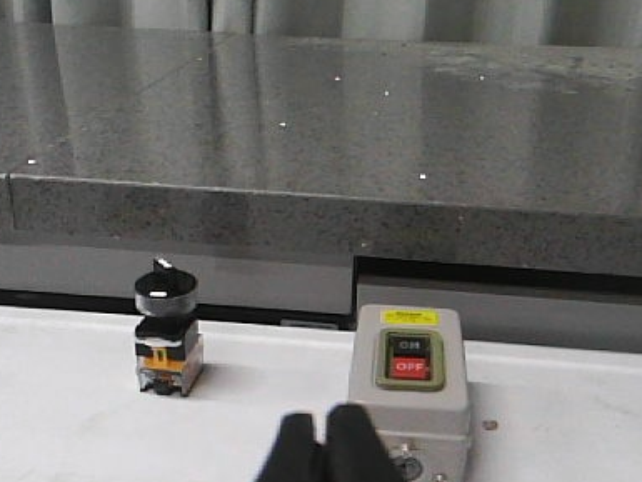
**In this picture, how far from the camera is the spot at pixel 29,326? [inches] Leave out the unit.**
21.1

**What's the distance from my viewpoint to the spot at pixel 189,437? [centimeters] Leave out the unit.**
43.2

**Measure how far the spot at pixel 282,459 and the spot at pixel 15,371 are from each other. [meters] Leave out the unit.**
0.433

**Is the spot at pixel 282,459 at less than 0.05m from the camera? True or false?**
false

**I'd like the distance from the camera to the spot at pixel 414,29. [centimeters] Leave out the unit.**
107.2

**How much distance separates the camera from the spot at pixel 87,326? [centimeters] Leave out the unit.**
53.8

